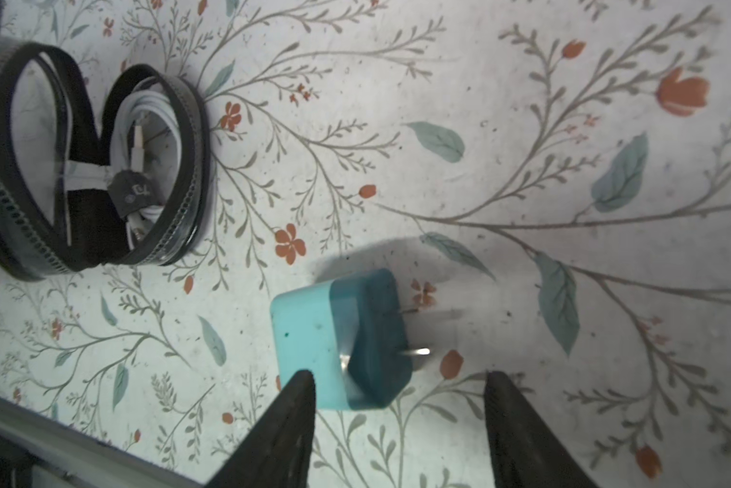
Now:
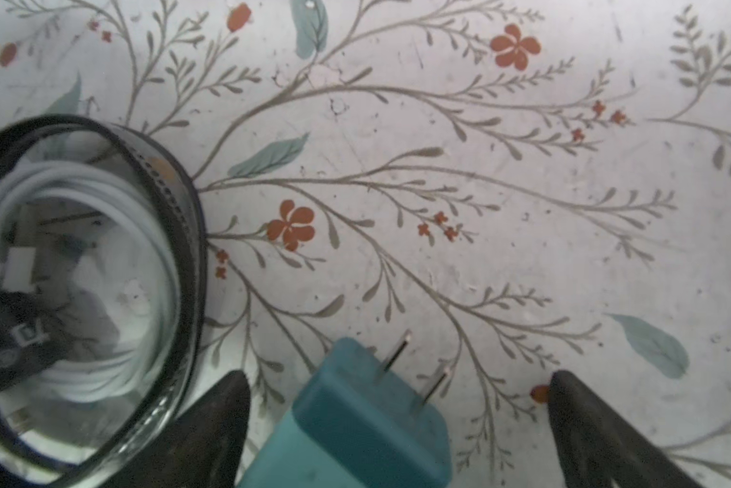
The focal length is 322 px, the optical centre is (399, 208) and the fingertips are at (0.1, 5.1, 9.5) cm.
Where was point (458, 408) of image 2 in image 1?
[318, 211]
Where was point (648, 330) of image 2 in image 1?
[432, 129]
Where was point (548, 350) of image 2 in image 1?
[368, 160]
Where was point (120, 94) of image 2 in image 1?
[160, 68]
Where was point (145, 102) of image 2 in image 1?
[169, 69]
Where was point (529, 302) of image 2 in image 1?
[353, 129]
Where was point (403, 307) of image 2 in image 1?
[286, 151]
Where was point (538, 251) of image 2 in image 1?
[356, 92]
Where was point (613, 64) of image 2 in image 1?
out of view
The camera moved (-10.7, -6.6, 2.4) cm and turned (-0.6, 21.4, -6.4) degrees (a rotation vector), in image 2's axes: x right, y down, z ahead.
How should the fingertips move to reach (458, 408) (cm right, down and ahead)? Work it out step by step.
In image 1: (318, 211)
Lens distortion: small
With the camera's turn undone = (318, 211) rotated by (0.6, -21.4, 6.4) degrees = (170, 189)
Shift in x = 170 - 458 = -288 px
Pixels from centre = 170 - 399 = -229 px
Depth = (focal length * move right - pixels from centre * move ahead) / shift = (322 * (-10.7) - (-229) * 2.4) / (-288) = (-3445.4 - (-549.6)) / (-288) = -2895.8 / (-288) = 10.1 cm
Right of the camera ≈ 1.8 cm
Down from the camera ≈ 5.9 cm
Offset = (right, down, depth) - fingertips = (1.8, 5.9, 10.1) - (0.1, 5.1, 9.5) = (1.7, 0.8, 0.6) cm
If I closed now, would that point be between the fingertips? yes
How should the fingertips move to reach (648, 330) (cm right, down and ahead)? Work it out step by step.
In image 1: (432, 129)
Lens distortion: small
With the camera's turn undone = (432, 129) rotated by (0.6, -21.4, 6.4) degrees = (319, 121)
Shift in x = 319 - 648 = -329 px
Pixels from centre = 319 - 399 = -80 px
Depth = (focal length * move right - pixels from centre * move ahead) / shift = (322 * (-10.7) - (-80) * 2.4) / (-329) = (-3445.4 - (-192)) / (-329) = -3253.4 / (-329) = 9.9 cm
Right of the camera ≈ 7.7 cm
Down from the camera ≈ 3.5 cm
Offset = (right, down, depth) - fingertips = (7.7, 3.5, 9.9) - (0.1, 5.1, 9.5) = (7.6, -1.6, 0.4) cm
If I closed now, would that point be between the fingertips? no
